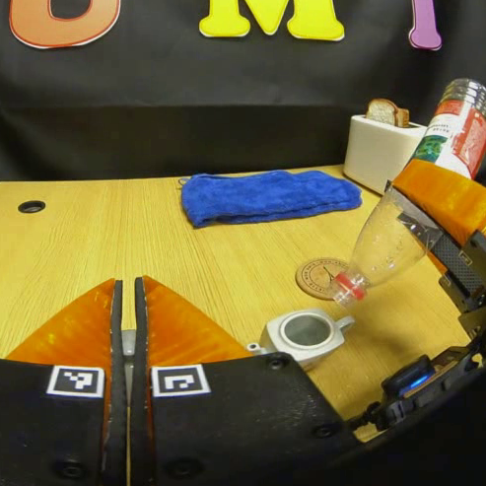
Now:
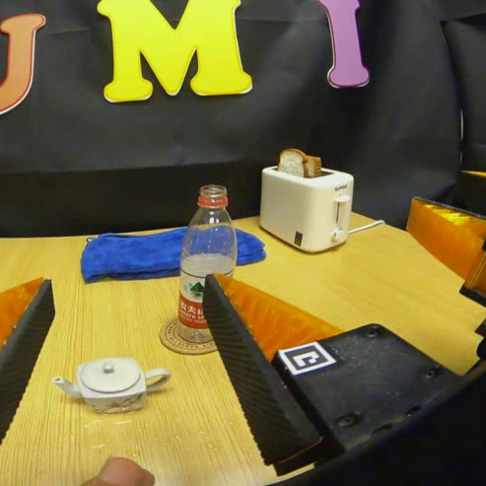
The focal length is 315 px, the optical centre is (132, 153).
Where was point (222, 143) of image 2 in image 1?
[315, 87]
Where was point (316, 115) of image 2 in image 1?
[398, 72]
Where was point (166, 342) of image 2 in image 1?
[307, 289]
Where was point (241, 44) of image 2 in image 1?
out of view
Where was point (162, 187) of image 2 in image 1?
[255, 127]
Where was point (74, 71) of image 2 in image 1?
[165, 4]
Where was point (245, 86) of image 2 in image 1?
[338, 34]
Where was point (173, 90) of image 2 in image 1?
[270, 29]
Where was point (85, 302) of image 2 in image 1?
[203, 249]
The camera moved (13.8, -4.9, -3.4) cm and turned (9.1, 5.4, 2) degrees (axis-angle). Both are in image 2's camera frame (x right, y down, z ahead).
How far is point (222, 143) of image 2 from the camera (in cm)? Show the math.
Same point in image 1: (315, 87)
Lens distortion: too large to triangulate
Depth by eye: about 68.5 cm
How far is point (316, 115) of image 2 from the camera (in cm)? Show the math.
Same point in image 1: (398, 72)
Lens distortion: too large to triangulate
Depth by eye: about 66.2 cm
